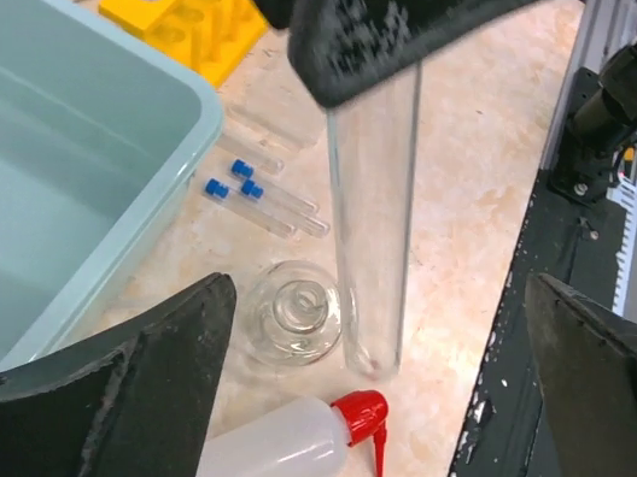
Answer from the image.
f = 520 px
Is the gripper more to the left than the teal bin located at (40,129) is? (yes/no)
no
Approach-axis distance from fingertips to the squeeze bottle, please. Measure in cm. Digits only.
1.4
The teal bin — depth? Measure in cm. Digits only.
41.5
